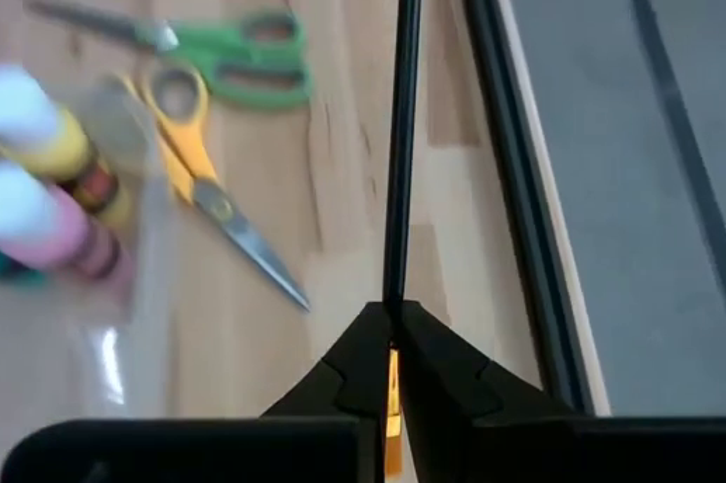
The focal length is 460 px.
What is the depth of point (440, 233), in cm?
30.5
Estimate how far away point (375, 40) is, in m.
0.34
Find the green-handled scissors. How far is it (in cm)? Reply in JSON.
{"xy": [245, 54], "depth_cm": 30.7}
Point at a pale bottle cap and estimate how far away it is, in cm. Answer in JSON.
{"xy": [2, 201], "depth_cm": 16.5}
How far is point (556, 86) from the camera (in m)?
1.39
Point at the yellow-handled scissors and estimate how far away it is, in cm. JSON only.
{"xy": [170, 89], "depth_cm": 30.4}
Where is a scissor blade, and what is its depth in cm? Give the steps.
Position in the image: (211, 198)
Endpoints: (195, 182), (298, 285)
Apparent span = √((298 - 195)² + (285 - 182)²) = 146 px
Physical span ≈ 9.1 cm
Depth = focal length × physical span / apparent span = 460 × 9.1 / 146 = 28.7 cm
